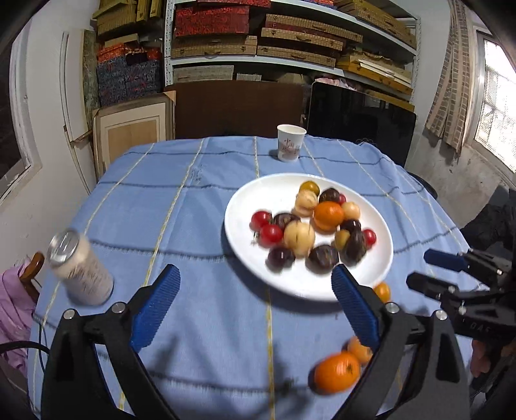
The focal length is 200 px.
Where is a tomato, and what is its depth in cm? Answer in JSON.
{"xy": [262, 217], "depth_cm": 27.1}
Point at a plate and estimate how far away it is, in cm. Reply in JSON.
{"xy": [273, 193], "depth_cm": 34.8}
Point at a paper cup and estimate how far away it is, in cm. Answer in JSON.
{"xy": [291, 136], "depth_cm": 43.2}
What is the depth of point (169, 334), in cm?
17.1
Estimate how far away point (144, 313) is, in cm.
6.8
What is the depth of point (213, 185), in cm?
38.1
